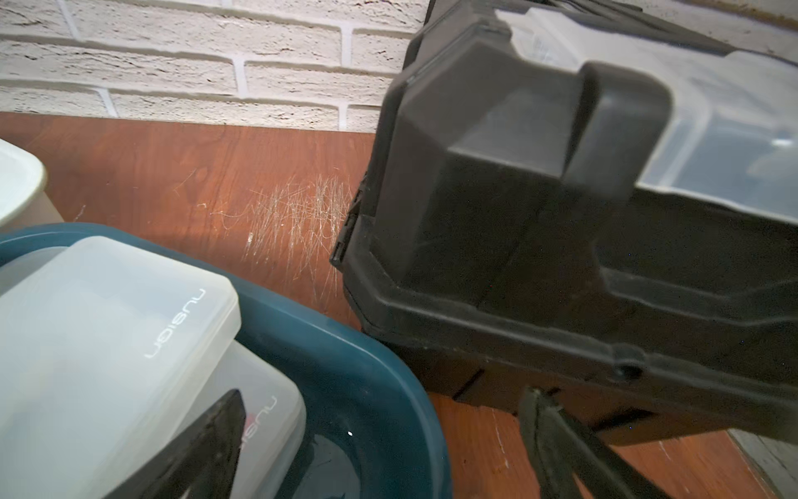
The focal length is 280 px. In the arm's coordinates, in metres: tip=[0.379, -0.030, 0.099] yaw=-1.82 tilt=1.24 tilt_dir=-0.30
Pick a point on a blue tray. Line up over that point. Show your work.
Blue tray: at (372, 451)
Spot straight below the gripper: (367, 450)
Gap right in the image ≈ 0.003 m
Gap up in the image ≈ 0.000 m
Image right, in the arm's axes = (cos(yaw), sin(yaw)) = (cos(-1.82), sin(-1.82)) = (-0.247, -0.969)
Image up, in the arm's axes = (-sin(yaw), cos(yaw)) = (0.969, -0.247)
Move = gap right * image right + gap up * image up = 0.003 * (-0.247, -0.969) + 0.000 * (0.969, -0.247) = (-0.001, -0.003) m
New position = tip + move = (0.379, -0.030) + (-0.001, -0.003) = (0.378, -0.033) m
Distance to move = sqrt((-0.001)^2 + (-0.003)^2) = 0.003 m
Lined up before the move (within 0.02 m)? 0.003 < 0.02, so yes
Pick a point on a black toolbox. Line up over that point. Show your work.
Black toolbox: at (525, 271)
Spot straight below the gripper: (367, 450)
Gap right in the image ≈ 0.037 m
Gap up in the image ≈ 0.025 m
Image right, in the arm's axes = (cos(yaw), sin(yaw)) = (cos(-1.82), sin(-1.82)) = (-0.247, -0.969)
Image up, in the arm's axes = (-sin(yaw), cos(yaw)) = (0.969, -0.247)
Move = gap right * image right + gap up * image up = 0.037 * (-0.247, -0.969) + 0.025 * (0.969, -0.247) = (0.015, -0.042) m
New position = tip + move = (0.379, -0.030) + (0.015, -0.042) = (0.394, -0.072) m
Distance to move = sqrt(0.015^2 + (-0.042)^2) = 0.045 m
Lined up before the move (within 0.02 m)? 0.045 >= 0.02, so no
